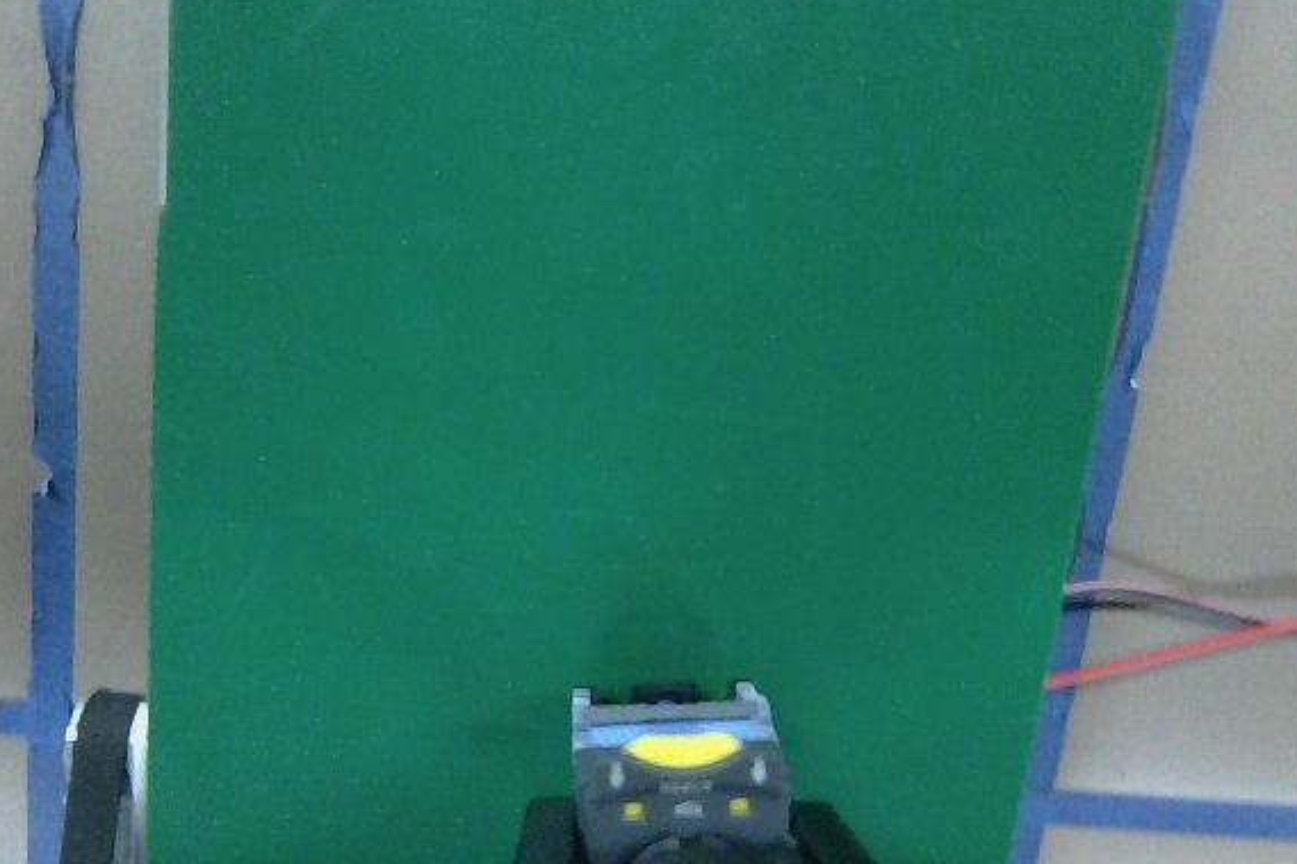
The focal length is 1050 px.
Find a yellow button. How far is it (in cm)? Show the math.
Pixel: (673, 753)
Opposite edges: (628, 753), (739, 749)
Apparent size = √((739 − 628)² + (753 − 749)²) = 111 px
Actual size ≈ 1.5 cm
Depth = focal length × actual size / apparent size = 1050 × 1.5 / 111 = 14.2 cm
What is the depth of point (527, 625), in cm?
16.8
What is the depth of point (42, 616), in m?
0.244
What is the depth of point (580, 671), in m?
0.170
